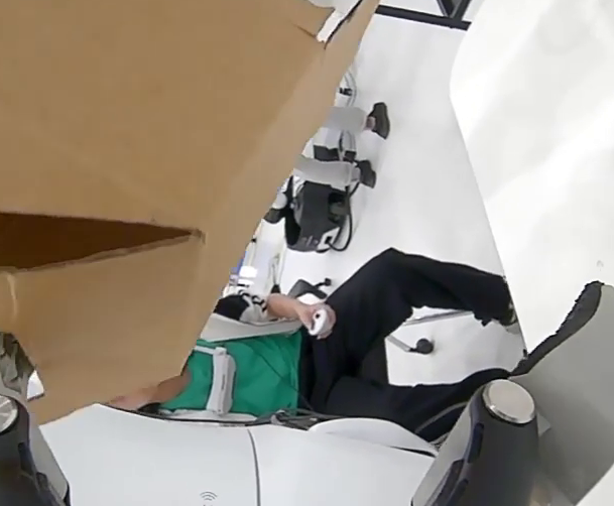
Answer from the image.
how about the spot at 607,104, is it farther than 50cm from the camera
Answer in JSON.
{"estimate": false}
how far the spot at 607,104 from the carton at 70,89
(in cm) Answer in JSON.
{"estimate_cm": 35.3}
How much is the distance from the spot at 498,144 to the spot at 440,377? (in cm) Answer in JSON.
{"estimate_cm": 142.1}
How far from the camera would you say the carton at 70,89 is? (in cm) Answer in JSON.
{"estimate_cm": 9.7}
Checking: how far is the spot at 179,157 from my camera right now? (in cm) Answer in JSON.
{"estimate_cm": 9.8}
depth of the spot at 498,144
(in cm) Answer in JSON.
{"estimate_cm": 46.7}
